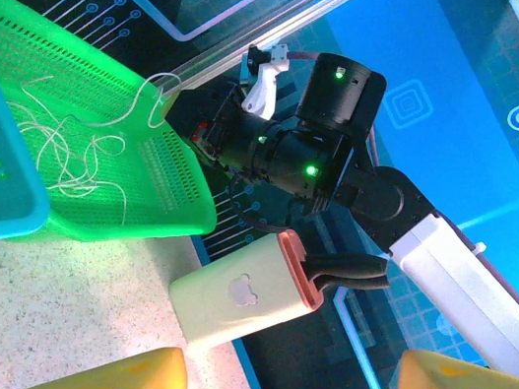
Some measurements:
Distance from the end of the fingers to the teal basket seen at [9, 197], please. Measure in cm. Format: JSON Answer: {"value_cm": 30.2}
